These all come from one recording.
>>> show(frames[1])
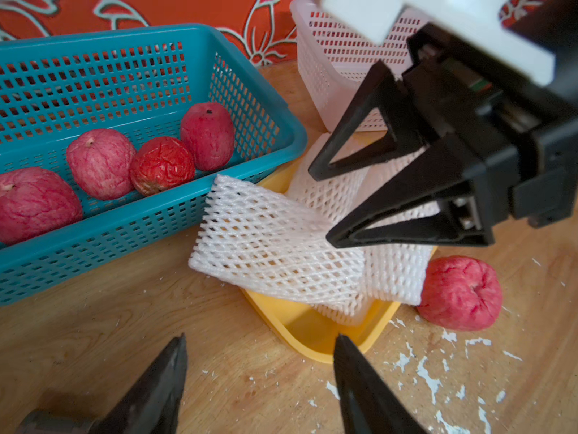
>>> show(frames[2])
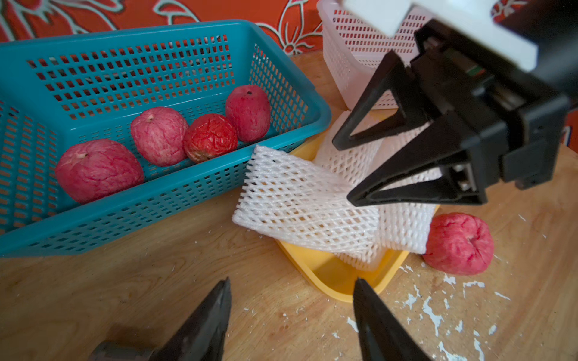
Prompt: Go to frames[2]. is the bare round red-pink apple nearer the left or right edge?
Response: left

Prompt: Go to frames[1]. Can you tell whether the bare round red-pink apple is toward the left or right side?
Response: left

